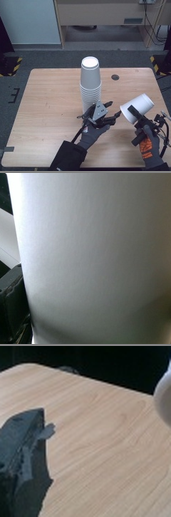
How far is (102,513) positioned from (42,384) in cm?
26.9

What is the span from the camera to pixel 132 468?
0.33 meters

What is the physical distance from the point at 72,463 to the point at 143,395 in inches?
6.59

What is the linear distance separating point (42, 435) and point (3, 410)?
0.36m

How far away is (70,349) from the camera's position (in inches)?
62.18

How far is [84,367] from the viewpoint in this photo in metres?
1.52

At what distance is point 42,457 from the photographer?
0.310ft

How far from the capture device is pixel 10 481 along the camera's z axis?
0.07 meters

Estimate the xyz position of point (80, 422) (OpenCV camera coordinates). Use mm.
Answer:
(-6, -11, 410)

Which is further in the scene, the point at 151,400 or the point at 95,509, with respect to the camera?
the point at 151,400

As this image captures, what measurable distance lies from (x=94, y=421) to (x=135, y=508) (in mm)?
147

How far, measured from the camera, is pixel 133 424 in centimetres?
40.1

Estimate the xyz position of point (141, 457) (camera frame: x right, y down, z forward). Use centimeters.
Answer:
(5.7, 2.6, 34.6)

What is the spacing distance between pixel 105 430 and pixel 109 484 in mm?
90

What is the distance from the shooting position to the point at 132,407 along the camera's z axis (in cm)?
43.6

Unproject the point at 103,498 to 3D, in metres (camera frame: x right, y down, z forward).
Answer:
(0.016, 0.058, 0.300)

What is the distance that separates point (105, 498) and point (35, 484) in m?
0.22

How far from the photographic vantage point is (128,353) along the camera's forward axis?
4.352 feet

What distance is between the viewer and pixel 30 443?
3.49 inches
